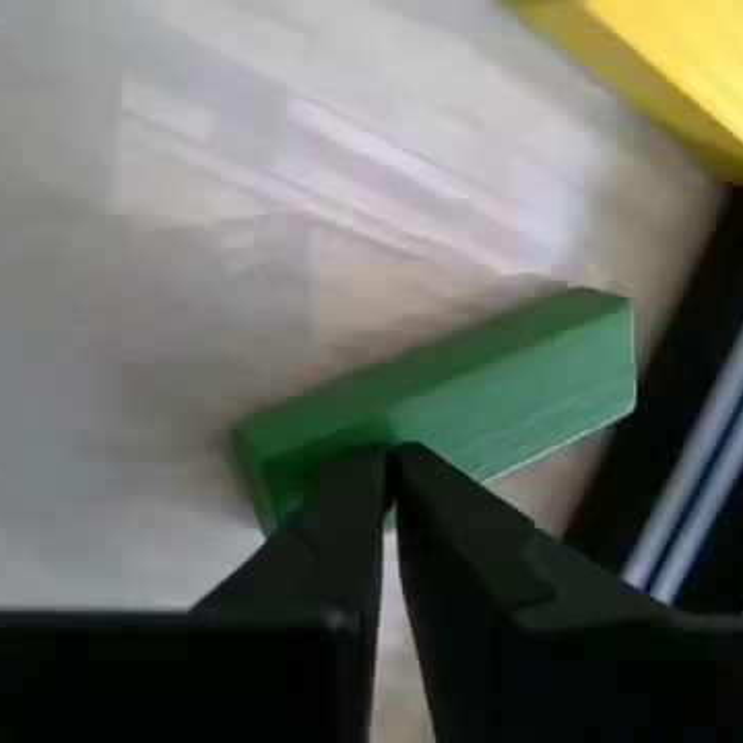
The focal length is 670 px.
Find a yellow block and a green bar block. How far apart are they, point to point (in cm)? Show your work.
Yellow block: at (725, 65), depth ≈ 11.2 cm
Green bar block: at (506, 391), depth ≈ 11.4 cm
Gap in the image plane ≈ 6.6 cm
Depth gap = 11.4 - 11.2 = 0.2 cm
Straight-line distance = √(gap in the image plane² + depth gap²) = √(6.6² + 0.2²) = 6.6 cm
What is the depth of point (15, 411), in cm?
9.8
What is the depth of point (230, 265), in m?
0.103
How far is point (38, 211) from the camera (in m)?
0.091
